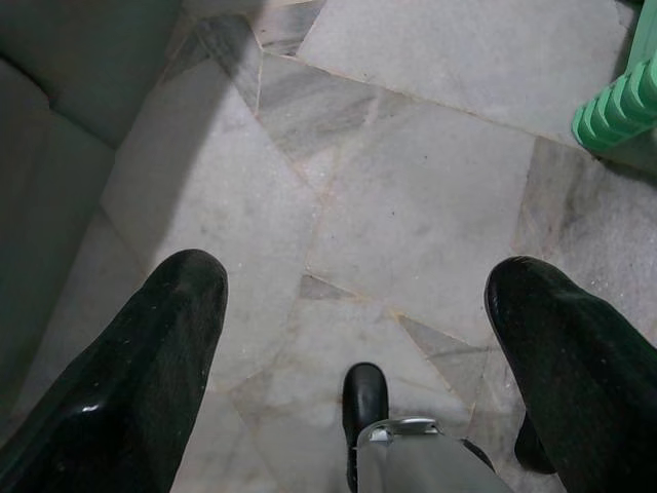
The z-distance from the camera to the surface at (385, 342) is sixty-six centimetres.
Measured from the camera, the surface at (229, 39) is seventy-one centimetres away.
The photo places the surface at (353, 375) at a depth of sixty-four centimetres.
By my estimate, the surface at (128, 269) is sixty-seven centimetres from the camera.
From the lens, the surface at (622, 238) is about sixty-eight centimetres away.
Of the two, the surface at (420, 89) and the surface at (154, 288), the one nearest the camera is the surface at (154, 288).
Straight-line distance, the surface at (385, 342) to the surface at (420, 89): forty-three centimetres.
